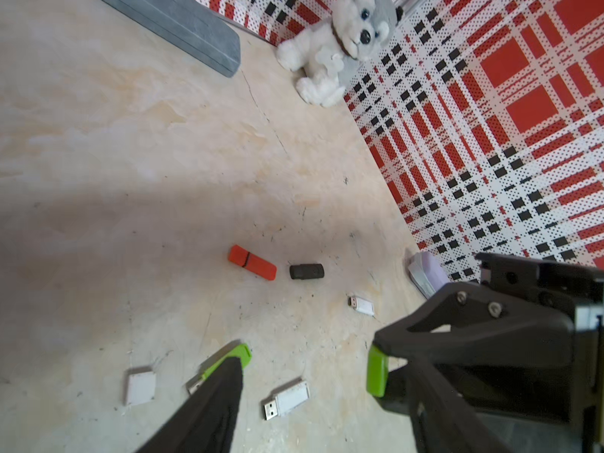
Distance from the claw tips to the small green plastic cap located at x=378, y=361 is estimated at 3.7 cm.
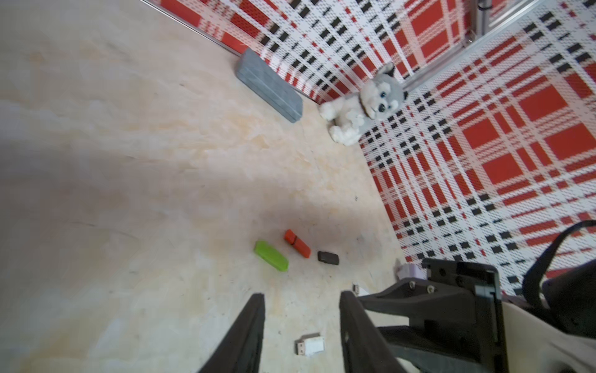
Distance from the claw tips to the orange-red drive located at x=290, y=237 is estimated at 24.8 cm.
